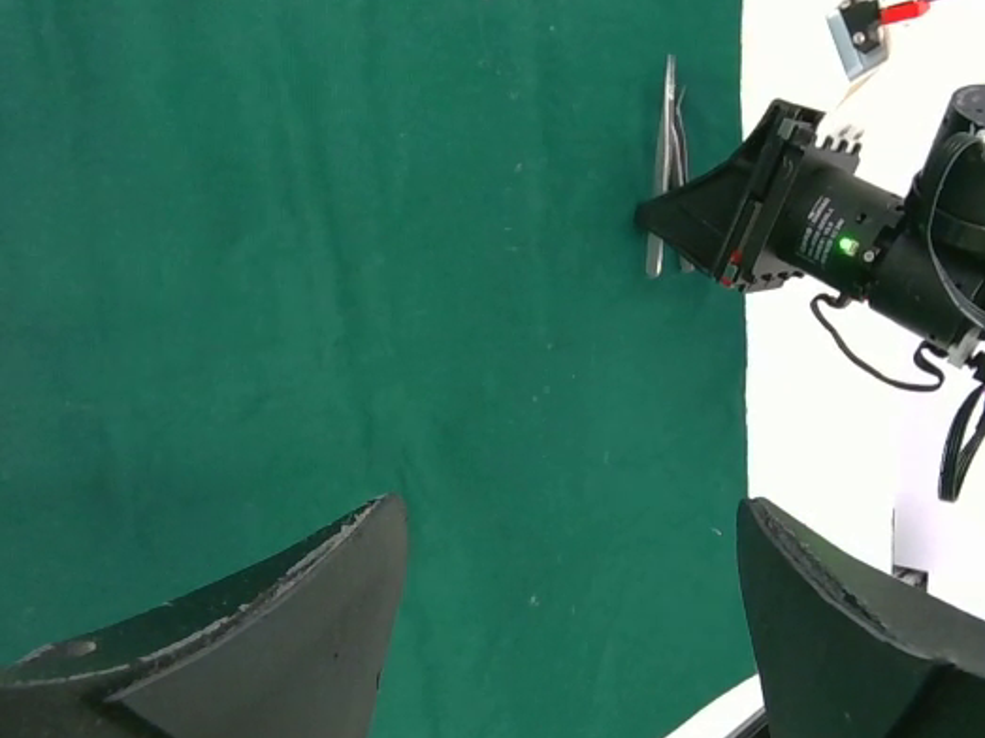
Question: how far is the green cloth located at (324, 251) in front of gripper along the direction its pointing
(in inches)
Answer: approximately 7.2 inches

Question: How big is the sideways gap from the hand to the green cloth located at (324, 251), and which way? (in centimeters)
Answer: left 11.8 centimeters

